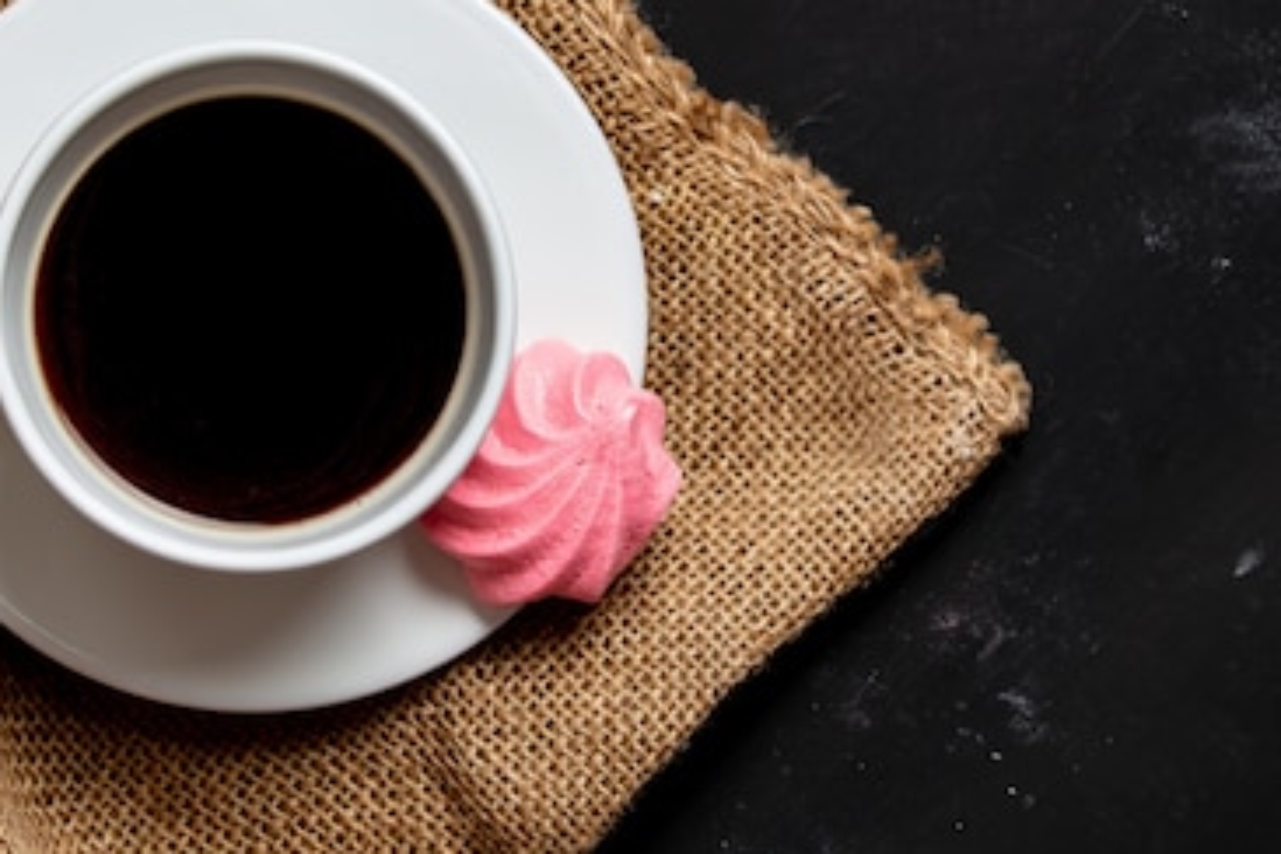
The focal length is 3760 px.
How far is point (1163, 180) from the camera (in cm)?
77.4
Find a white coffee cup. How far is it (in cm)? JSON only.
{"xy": [236, 309], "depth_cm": 69.4}
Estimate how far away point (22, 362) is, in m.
0.671
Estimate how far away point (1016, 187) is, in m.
0.773
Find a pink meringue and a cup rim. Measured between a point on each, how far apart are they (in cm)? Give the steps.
Pink meringue: at (558, 481), depth ≈ 71.0 cm
Cup rim: at (155, 103), depth ≈ 68.0 cm
Gap across the image ≈ 10.0 cm
Depth gap = 71.0 - 68.0 = 3.0 cm
Straight-line distance = √(gap across the image² + depth gap²) = √(10.0² + 3.0²) = 10.4 cm
